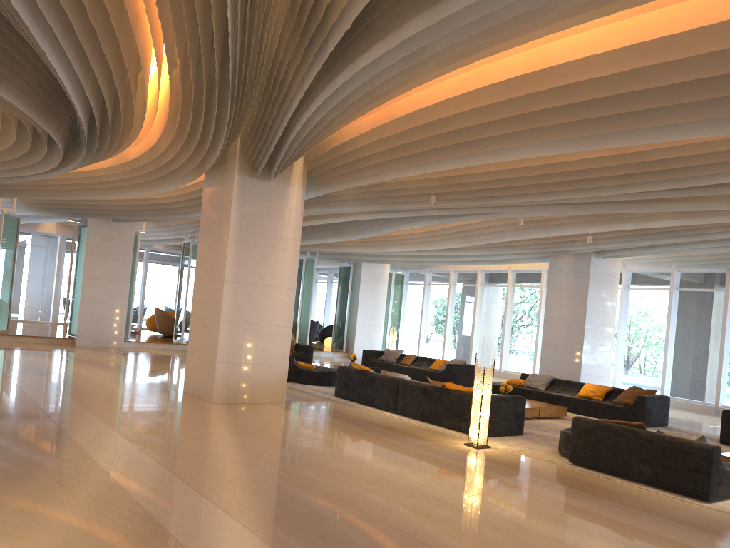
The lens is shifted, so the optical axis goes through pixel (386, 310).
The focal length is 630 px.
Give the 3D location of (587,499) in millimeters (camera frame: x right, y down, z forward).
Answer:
(1899, 1795, 5999)

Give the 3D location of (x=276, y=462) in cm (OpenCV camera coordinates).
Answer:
(-110, 151, 632)

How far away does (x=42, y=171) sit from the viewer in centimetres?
1097

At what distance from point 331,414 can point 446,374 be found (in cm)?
628

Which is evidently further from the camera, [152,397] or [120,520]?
[152,397]

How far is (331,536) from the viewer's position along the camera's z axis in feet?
14.3

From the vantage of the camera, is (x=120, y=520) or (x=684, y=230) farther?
(x=684, y=230)

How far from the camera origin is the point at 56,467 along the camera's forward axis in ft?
17.7

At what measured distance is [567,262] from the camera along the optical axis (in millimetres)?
15791

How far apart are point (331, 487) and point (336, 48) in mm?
3828

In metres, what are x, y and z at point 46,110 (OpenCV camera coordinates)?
(-4.16, -2.44, 7.74)

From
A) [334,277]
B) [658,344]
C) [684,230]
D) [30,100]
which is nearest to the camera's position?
[30,100]

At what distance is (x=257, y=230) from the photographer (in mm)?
9928

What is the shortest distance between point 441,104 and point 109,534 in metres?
5.42

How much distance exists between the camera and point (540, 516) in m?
5.31

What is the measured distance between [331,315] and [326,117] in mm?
22150

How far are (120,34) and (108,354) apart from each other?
1141 cm

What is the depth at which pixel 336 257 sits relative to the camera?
2223 centimetres

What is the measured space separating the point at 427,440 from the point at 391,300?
639 inches

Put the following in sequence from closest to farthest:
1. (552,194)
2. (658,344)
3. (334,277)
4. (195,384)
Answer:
1. (552,194)
2. (195,384)
3. (658,344)
4. (334,277)

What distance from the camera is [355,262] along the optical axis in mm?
23218

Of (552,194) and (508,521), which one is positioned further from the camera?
(552,194)

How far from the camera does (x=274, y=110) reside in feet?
23.4
